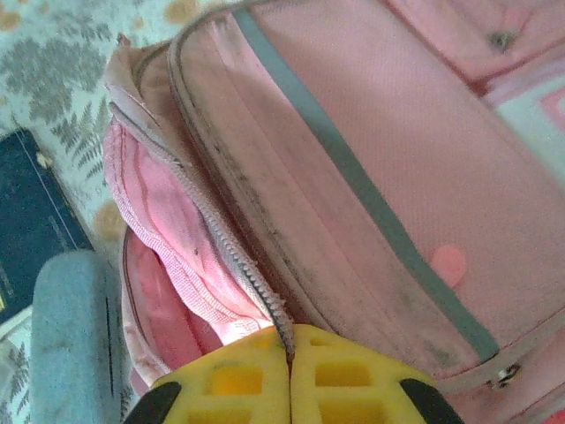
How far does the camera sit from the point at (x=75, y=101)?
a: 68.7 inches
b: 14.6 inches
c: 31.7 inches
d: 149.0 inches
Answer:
b: 14.6 inches
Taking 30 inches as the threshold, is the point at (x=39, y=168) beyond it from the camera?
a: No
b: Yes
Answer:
a: No
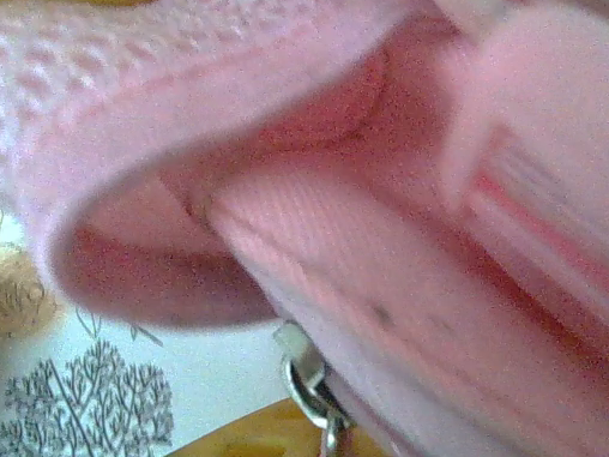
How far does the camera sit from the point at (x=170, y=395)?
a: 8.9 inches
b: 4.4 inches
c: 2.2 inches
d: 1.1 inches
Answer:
b: 4.4 inches
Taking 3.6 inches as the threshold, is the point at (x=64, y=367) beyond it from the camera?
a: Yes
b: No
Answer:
a: Yes
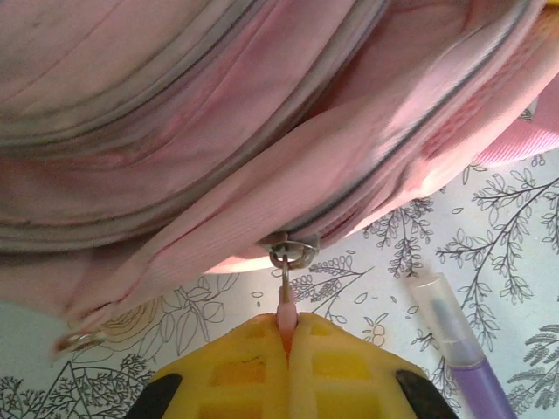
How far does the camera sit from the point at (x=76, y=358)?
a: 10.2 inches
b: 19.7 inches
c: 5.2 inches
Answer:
c: 5.2 inches
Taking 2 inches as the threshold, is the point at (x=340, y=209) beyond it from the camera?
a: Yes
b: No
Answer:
a: Yes
